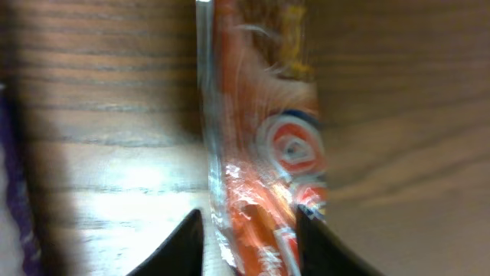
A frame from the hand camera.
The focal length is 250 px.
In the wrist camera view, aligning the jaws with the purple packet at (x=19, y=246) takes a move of 93 millimetres left and 13 millimetres down.
